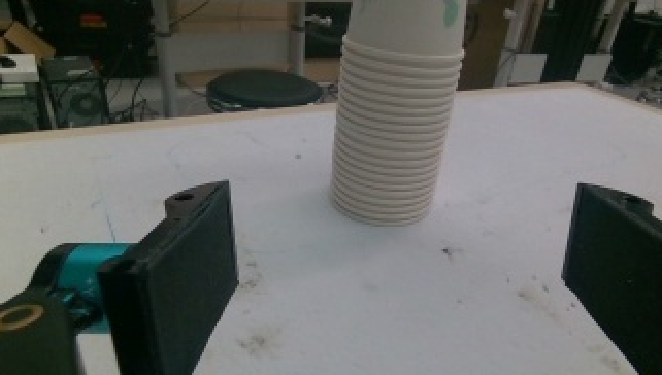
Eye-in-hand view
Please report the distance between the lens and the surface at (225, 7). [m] Around 1.927 m
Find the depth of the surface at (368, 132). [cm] Around 26.2 cm
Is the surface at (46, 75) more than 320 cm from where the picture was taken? No
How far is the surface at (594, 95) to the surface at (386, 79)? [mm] Around 531 mm
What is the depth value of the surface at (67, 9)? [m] Around 2.362 m
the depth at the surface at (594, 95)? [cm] Around 63.1 cm
